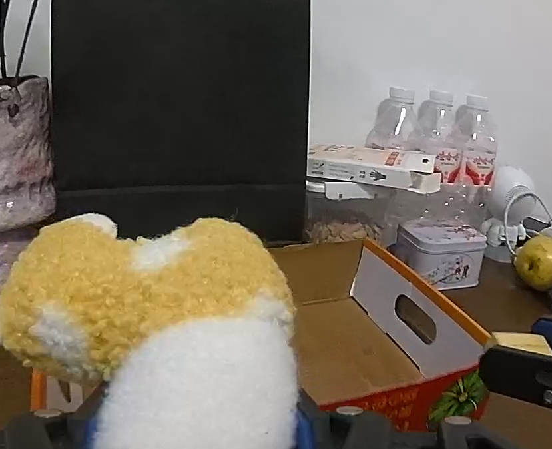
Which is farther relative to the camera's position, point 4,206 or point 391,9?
point 391,9

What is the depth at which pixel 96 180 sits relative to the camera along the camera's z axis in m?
0.471

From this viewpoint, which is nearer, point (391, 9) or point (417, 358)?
point (417, 358)

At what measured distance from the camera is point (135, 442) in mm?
94

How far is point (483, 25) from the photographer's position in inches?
24.95

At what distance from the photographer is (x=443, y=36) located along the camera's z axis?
24.66 inches

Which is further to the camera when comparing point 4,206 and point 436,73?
point 436,73

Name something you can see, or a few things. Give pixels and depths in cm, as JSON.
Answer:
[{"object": "box", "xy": [349, 344], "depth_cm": 46.8}]

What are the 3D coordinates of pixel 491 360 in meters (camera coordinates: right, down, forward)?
(0.089, 0.052, 0.184)

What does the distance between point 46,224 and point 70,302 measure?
395 millimetres

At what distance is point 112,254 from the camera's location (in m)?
0.144

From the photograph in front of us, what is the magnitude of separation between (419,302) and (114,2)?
1.310ft

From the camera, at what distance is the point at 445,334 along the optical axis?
0.405 m

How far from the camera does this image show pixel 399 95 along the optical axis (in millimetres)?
606

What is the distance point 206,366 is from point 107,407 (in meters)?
0.026

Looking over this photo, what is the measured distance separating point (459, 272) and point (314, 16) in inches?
14.07

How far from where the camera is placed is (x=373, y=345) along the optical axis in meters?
0.468

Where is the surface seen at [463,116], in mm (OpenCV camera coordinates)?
(266, -154, 656)
